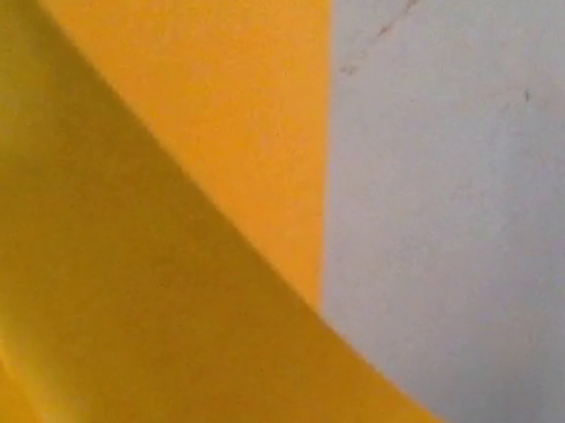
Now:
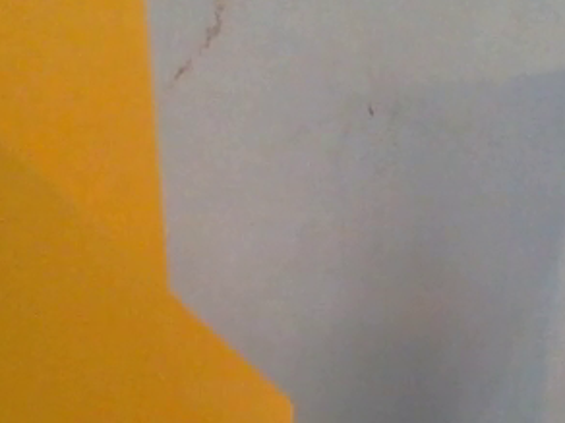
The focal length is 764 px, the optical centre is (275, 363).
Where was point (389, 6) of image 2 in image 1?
[560, 18]
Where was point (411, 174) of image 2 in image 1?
[554, 179]
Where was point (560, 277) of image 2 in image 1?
out of view
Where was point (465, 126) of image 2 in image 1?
out of view
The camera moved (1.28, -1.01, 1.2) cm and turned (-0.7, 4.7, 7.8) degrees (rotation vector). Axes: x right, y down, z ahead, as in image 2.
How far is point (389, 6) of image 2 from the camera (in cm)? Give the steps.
Same point in image 1: (560, 18)
Lens distortion: small
Without the rotation = (560, 18) rotated by (0.7, -4.7, -7.8) degrees = (444, -16)
Shift in x = 444 - 389 = 55 px
Pixels from centre = 444 - 275 = 169 px
Depth = (focal length * move right - pixels from centre * move ahead) / shift = (764 * 1.28 - 169 * 1.2) / 55 = (977.92 - 202.8) / 55 = 775.12 / 55 = 14.1 cm
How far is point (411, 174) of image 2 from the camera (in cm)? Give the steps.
Same point in image 1: (554, 179)
Lens distortion: small
Without the rotation = (554, 179) rotated by (0.7, -4.7, -7.8) degrees = (459, 143)
Shift in x = 459 - 411 = 48 px
Pixels from centre = 459 - 275 = 184 px
Depth = (focal length * move right - pixels from centre * move ahead) / shift = (764 * 1.28 - 184 * 1.2) / 48 = (977.92 - 220.8) / 48 = 757.12 / 48 = 15.8 cm
